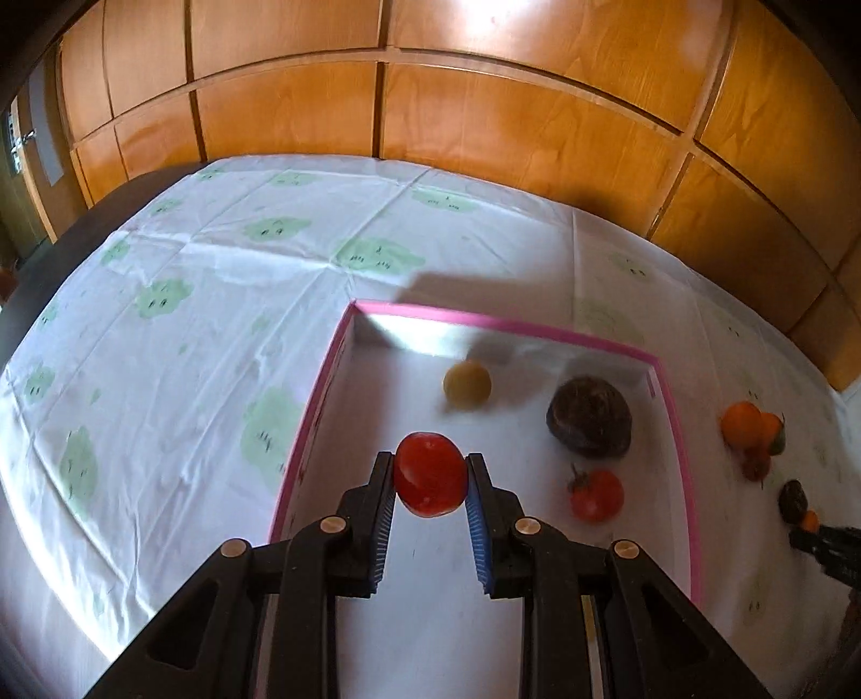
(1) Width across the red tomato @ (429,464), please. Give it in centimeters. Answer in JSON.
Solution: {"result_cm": 2.4}
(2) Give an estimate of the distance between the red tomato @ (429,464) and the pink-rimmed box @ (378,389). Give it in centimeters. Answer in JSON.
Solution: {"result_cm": 7.3}
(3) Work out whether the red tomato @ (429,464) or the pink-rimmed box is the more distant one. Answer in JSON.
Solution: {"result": "pink-rimmed box"}
